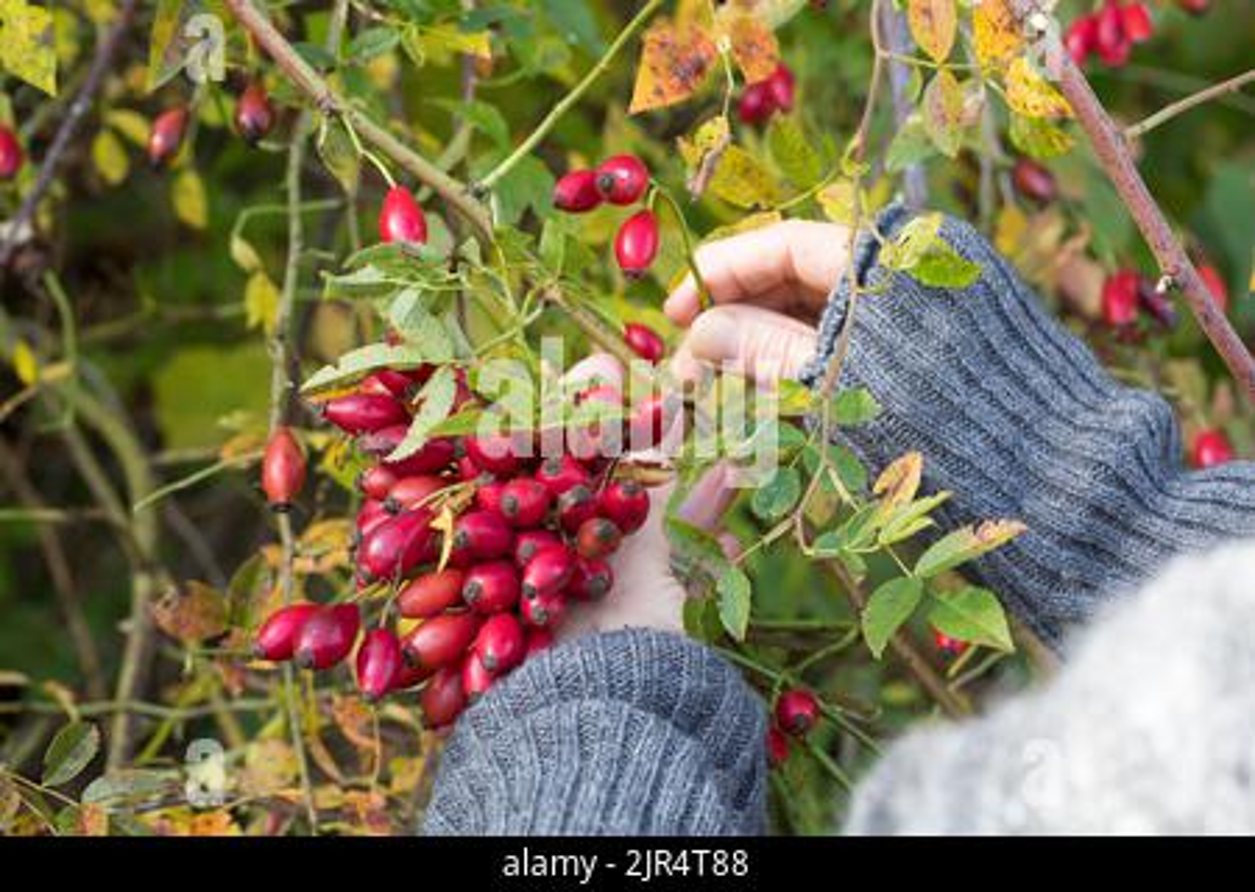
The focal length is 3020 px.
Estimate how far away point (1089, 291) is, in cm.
128.3
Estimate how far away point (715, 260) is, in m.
1.060
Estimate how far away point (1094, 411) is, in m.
1.081
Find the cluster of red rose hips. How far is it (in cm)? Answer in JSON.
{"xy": [469, 561], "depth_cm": 96.3}
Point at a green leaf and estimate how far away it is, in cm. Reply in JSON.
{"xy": [363, 363], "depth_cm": 91.4}
